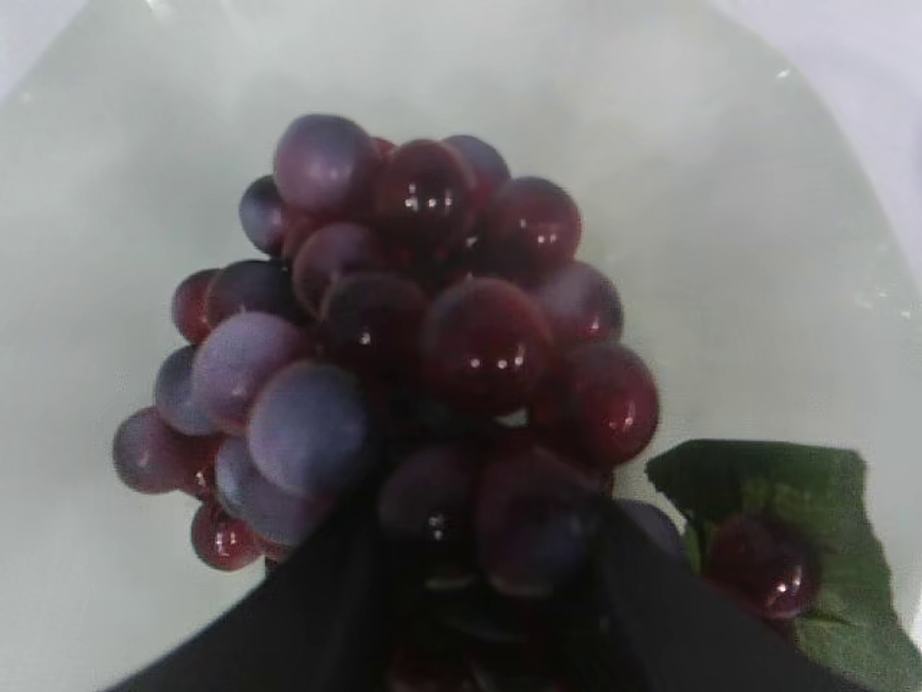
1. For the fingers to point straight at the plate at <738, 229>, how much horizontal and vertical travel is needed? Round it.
Right by 3 inches; up by 1 inch.
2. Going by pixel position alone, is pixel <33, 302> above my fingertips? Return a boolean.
True.
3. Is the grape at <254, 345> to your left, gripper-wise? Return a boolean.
True
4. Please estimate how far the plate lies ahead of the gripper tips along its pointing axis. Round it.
Around 3 inches.
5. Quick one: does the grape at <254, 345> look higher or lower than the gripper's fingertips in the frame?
The grape at <254, 345> is higher in the frame.
